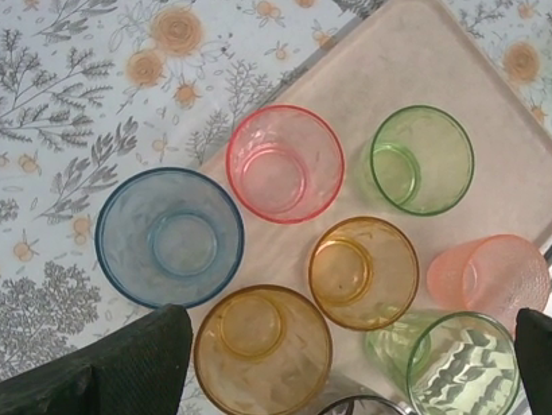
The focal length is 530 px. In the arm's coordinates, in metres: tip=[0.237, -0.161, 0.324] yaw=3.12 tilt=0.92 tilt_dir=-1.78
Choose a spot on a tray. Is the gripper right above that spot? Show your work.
Tray: at (409, 55)
Going straight down, the gripper lands at: (285, 291)
Error right in the picture ≈ 0.128 m
Error up in the picture ≈ 0.212 m
Picture right, in the arm's axes = (cos(yaw), sin(yaw)) = (cos(3.12), sin(3.12)) = (-1.000, 0.022)
Picture up, in the arm's axes = (-sin(yaw), cos(yaw)) = (-0.022, -1.000)
Move = error right * picture right + error up * picture up = 0.128 * (-1.000, 0.022) + 0.212 * (-0.022, -1.000) = (-0.133, -0.209) m
Goal = tip + move = (0.237, -0.161) + (-0.133, -0.209) = (0.104, -0.370) m
Distance to move = sqrt((-0.133)^2 + (-0.209)^2) = 0.248 m
Lined up (within 0.02 m)? 0.248 >= 0.02, so no
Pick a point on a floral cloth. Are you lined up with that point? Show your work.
Floral cloth: at (92, 55)
Going straight down, the gripper lands at: (285, 291)
Error right in the picture ≈ -0.144 m
Error up in the picture ≈ 0.187 m
Picture right, in the arm's axes = (cos(yaw), sin(yaw)) = (cos(3.12), sin(3.12)) = (-1.000, 0.022)
Picture up, in the arm's axes = (-sin(yaw), cos(yaw)) = (-0.022, -1.000)
Move = error right * picture right + error up * picture up = -0.144 * (-1.000, 0.022) + 0.187 * (-0.022, -1.000) = (0.140, -0.190) m
Goal = tip + move = (0.237, -0.161) + (0.140, -0.190) = (0.377, -0.351) m
Distance to move = sqrt(0.140^2 + (-0.190)^2) = 0.236 m
Lined up (within 0.02 m)? 0.236 >= 0.02, so no
